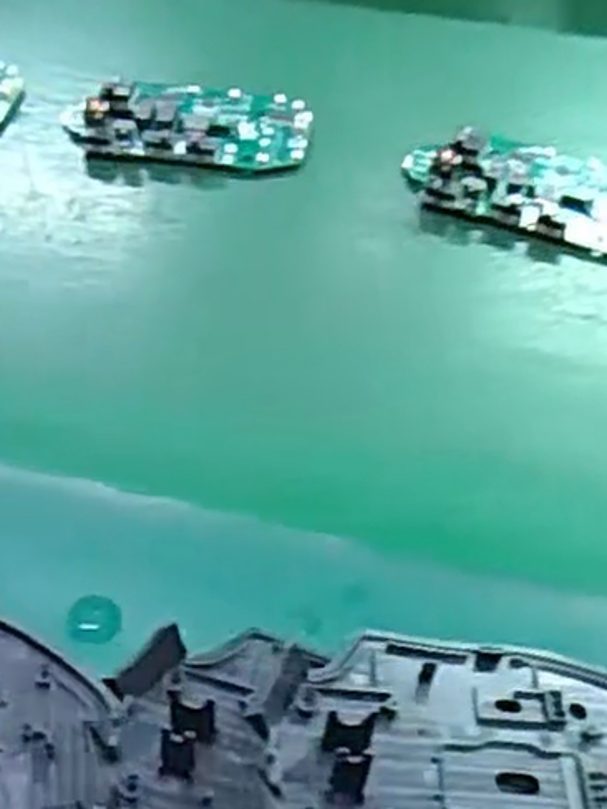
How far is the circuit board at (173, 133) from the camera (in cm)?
43.9
